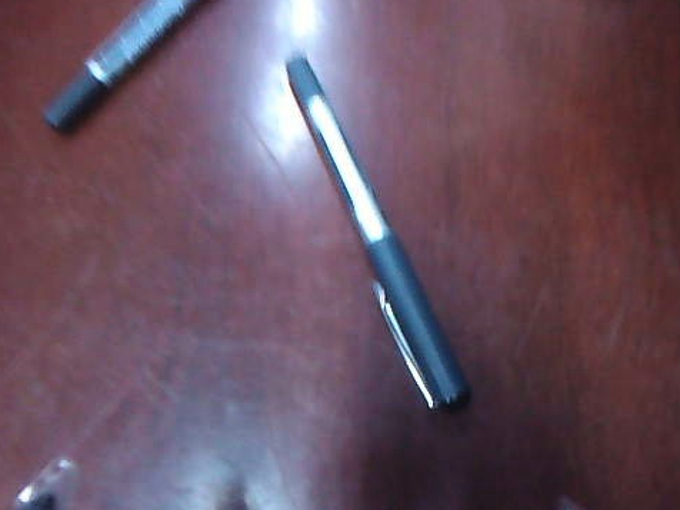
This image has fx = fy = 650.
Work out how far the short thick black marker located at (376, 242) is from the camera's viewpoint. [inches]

around 8.3 inches

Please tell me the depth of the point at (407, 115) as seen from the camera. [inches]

around 9.4 inches

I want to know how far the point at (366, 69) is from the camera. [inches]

around 9.7 inches

